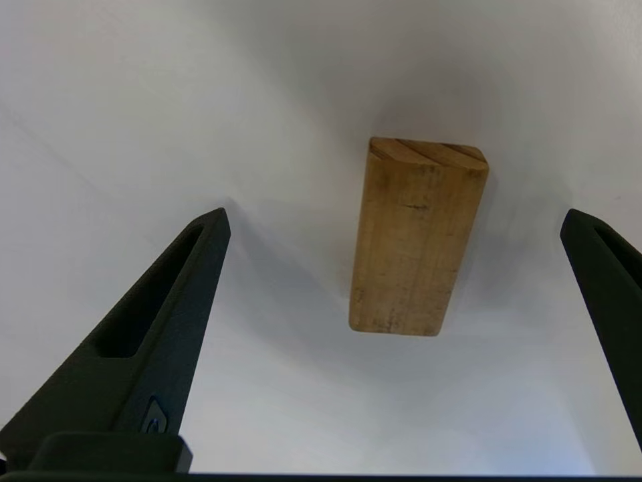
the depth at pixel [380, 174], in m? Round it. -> Pixel [380, 174] sits about 0.11m away.
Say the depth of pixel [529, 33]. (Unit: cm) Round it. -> 10cm or so.
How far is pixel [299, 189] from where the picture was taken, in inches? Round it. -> 5in, roughly.
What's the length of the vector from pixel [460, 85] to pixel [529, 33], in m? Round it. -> Looks like 0.02m.
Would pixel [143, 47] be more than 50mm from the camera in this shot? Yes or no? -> Yes
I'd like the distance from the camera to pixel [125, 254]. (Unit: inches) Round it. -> Maybe 6in.
